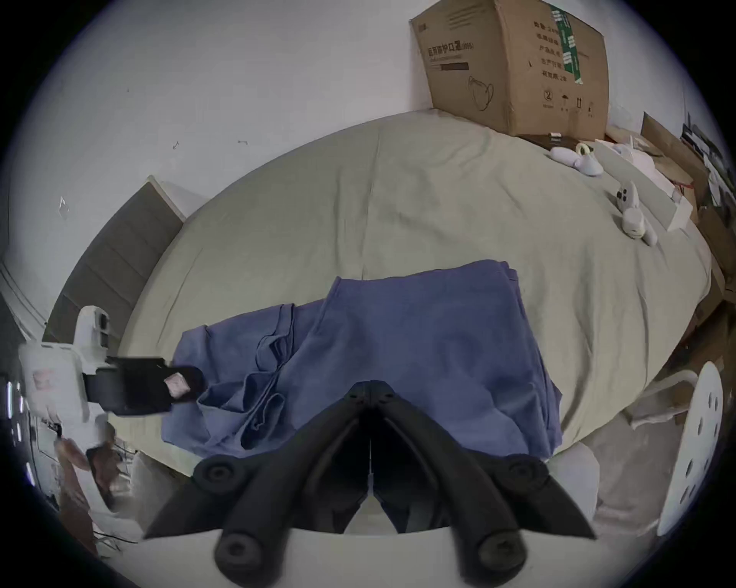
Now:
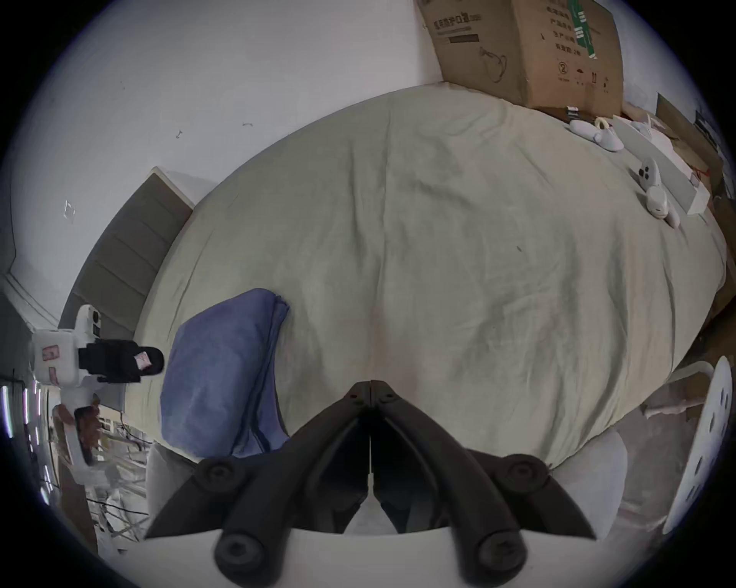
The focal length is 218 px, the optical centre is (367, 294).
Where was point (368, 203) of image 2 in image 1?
[350, 232]
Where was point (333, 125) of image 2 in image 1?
[323, 150]
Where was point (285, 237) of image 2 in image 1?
[271, 261]
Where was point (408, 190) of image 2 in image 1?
[388, 221]
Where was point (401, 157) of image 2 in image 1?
[384, 187]
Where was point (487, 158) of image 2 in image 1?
[465, 189]
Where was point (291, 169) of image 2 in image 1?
[281, 193]
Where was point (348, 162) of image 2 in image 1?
[334, 190]
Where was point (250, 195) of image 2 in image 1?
[240, 215]
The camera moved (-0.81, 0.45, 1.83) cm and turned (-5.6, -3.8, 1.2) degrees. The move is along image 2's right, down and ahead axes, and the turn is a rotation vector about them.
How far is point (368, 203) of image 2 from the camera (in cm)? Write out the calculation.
In image 1: (350, 232)
Lens distortion: small
With the camera's turn undone = (350, 232) rotated by (5.6, 3.8, -1.2) degrees = (363, 209)
Disparity in y = 209 - 203 = 6 px, too small to triangulate
Estimated depth: about 27.0 cm
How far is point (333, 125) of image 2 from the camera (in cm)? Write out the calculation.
In image 1: (323, 150)
Lens distortion: too large to triangulate
Estimated depth: about 57.6 cm
